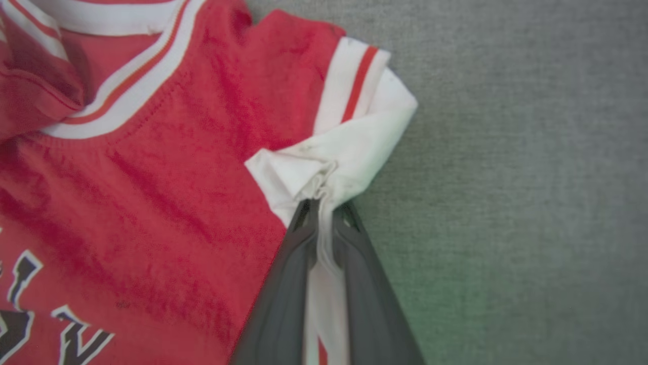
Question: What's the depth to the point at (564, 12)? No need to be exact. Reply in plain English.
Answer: Approximately 3 inches.

